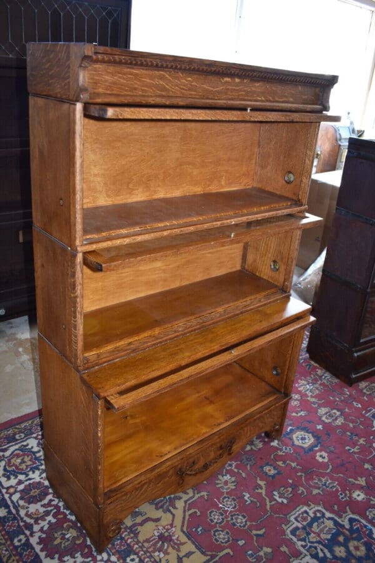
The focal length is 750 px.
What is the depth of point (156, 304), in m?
2.338
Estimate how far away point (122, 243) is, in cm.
192.6
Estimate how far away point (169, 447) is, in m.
2.313
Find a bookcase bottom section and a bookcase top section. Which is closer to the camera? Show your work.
Bookcase bottom section: at (157, 475), depth ≈ 225.4 cm
Bookcase top section: at (167, 80), depth ≈ 188.8 cm
Compare the depths: 188.8 < 225.4
Closer to the camera: bookcase top section
